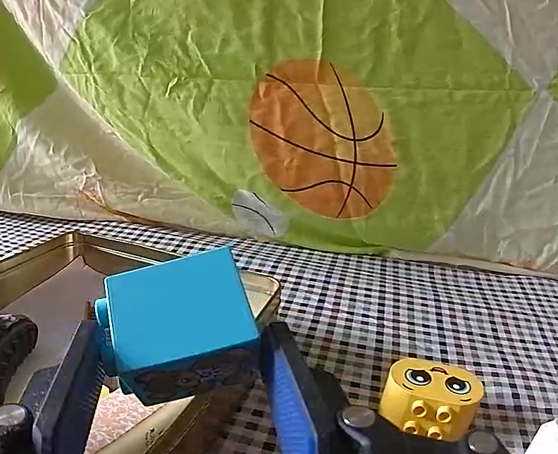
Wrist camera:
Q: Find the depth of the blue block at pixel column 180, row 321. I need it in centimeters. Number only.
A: 10.9
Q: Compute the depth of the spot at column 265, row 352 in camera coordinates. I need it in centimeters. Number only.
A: 10.9
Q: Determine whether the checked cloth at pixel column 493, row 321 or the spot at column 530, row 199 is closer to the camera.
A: checked cloth at pixel column 493, row 321
